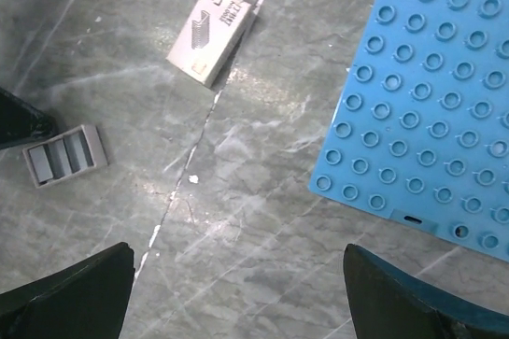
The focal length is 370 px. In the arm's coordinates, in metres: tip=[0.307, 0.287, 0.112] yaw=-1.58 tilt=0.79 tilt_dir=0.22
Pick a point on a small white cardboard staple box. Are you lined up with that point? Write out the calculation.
Small white cardboard staple box: pixel (218, 21)
Spot straight below the gripper: (277, 219)
Error right in the picture ≈ -0.033 m
Error up in the picture ≈ 0.122 m
Picture right, in the arm's axes = (cos(yaw), sin(yaw)) = (cos(-1.58), sin(-1.58)) = (-0.009, -1.000)
Picture up, in the arm's axes = (-sin(yaw), cos(yaw)) = (1.000, -0.009)
Move = error right × picture right + error up × picture up = -0.033 × (-0.009, -1.000) + 0.122 × (1.000, -0.009) = (0.122, 0.032) m
Target = tip + move = (0.307, 0.287) + (0.122, 0.032) = (0.429, 0.319) m
Distance to move = √(0.122² + 0.032²) = 0.126 m
Lined up (within 0.02 m)? 0.126 ≥ 0.02, so no
